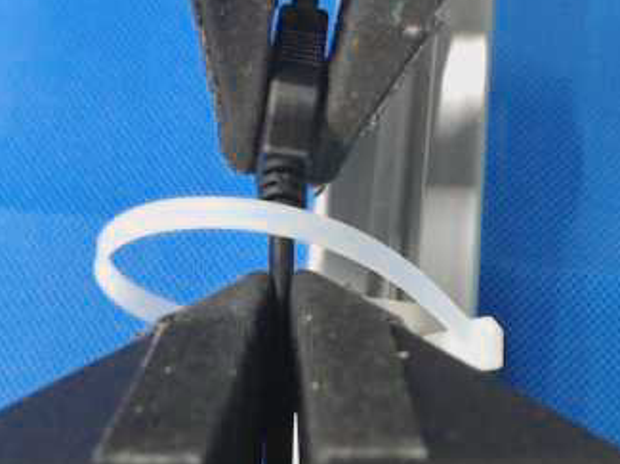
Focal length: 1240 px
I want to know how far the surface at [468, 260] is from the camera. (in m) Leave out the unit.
0.211
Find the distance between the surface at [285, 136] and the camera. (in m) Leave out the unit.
0.149
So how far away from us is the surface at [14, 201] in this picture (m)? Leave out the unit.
0.251
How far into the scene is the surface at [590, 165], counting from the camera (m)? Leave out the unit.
0.253
